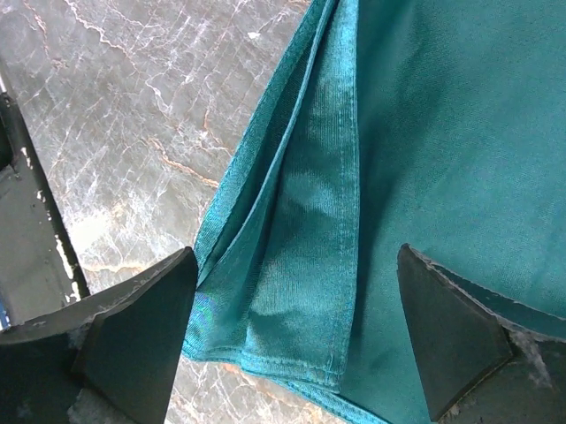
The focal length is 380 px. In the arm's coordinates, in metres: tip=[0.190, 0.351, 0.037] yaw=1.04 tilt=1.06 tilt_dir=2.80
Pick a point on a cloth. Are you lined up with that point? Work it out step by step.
Cloth: pixel (462, 132)
Spot straight below the gripper: (313, 257)
Error right in the image ≈ 0.065 m
Error up in the image ≈ 0.052 m
Image right, in the arm's axes = (cos(yaw), sin(yaw)) = (cos(1.04), sin(1.04)) = (0.506, 0.862)
Image up, in the arm's axes = (-sin(yaw), cos(yaw)) = (-0.862, 0.506)
Move = error right × image right + error up × image up = 0.065 × (0.506, 0.862) + 0.052 × (-0.862, 0.506) = (-0.012, 0.082) m
Target = tip + move = (0.190, 0.351) + (-0.012, 0.082) = (0.178, 0.433) m
Length of the move = √((-0.012)² + 0.082²) = 0.083 m
Lined up (within 0.02 m)? 0.083 ≥ 0.02, so no
